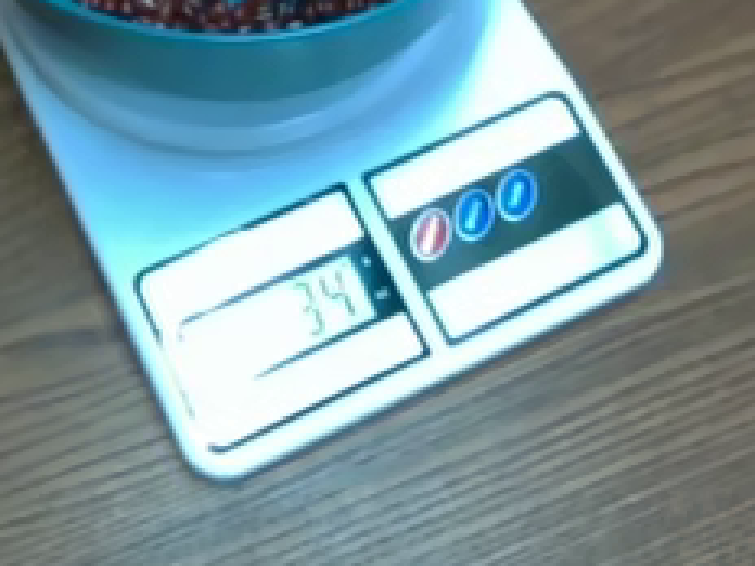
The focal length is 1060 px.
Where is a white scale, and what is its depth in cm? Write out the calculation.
Pixel: (353, 232)
Edges: (92, 244), (547, 42)
Size in pixels = √((547 − 92)² + (244 − 42)²) = 498 px
Physical size ≈ 15.0 cm
Depth = focal length × physical size ÷ size in pixels = 1060 × 15.0 ÷ 498 = 31.9 cm
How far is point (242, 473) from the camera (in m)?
0.286
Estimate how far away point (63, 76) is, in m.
0.302
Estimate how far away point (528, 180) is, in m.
0.310
